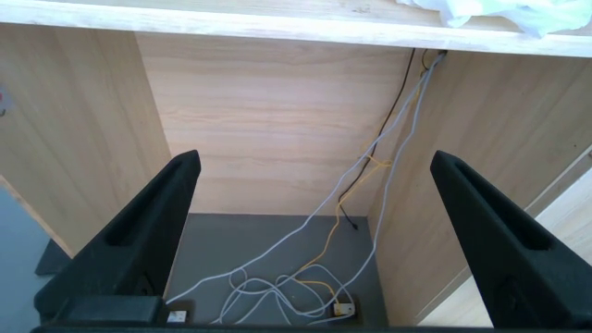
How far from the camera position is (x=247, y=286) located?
3.593ft

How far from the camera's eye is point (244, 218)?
1.263 metres

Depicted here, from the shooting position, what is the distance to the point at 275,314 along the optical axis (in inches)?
41.25

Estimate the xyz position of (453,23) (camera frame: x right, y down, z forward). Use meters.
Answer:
(0.119, -0.117, 0.246)

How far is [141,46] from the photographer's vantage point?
0.781 metres

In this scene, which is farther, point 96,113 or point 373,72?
point 373,72

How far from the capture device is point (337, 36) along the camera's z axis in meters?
0.259

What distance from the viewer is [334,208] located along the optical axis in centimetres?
125.5

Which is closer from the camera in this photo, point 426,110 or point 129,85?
point 129,85

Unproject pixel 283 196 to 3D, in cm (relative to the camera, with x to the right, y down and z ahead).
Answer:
(-5.8, 8.4, 120.5)

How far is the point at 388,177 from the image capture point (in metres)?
1.082

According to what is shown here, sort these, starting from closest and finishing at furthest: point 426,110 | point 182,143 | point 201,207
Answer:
point 426,110, point 182,143, point 201,207

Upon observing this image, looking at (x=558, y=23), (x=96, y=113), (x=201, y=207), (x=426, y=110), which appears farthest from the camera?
(x=201, y=207)

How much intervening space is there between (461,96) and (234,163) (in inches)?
27.44

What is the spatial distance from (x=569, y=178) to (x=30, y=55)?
78.8 cm

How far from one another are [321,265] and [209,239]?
1.404 feet

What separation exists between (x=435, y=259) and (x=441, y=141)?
28.8cm

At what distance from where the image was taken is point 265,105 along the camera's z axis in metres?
0.913

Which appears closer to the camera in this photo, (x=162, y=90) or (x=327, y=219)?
(x=162, y=90)

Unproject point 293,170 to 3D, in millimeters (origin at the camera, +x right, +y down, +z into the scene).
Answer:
(-18, -13, 1106)

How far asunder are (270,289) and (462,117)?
31.32 inches

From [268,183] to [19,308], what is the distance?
0.917 m

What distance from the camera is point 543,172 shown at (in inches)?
19.29
